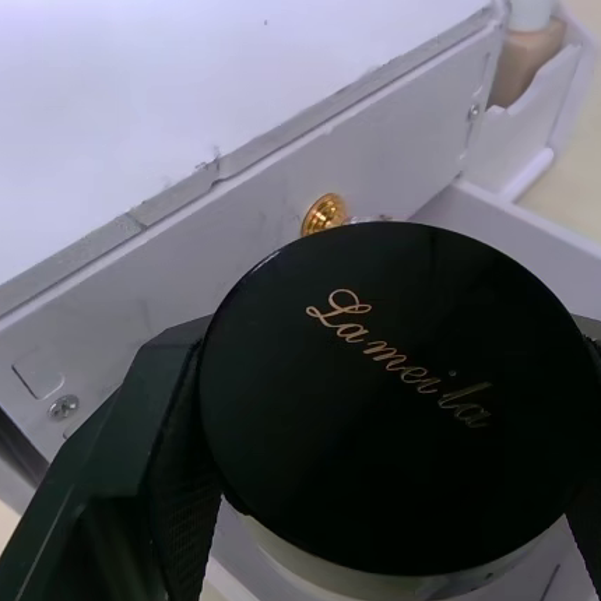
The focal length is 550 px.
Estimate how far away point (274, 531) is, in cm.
6.1
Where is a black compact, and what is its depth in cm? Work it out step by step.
Pixel: (389, 397)
Edge pixels: (372, 222), (372, 577)
Size in the image = 577 - 222 = 355 px
Physical size ≈ 4.8 cm
Distance = focal length · physical size / size in the image = 550 · 4.8 / 355 = 7.4 cm
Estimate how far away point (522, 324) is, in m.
0.07
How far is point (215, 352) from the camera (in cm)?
7.3
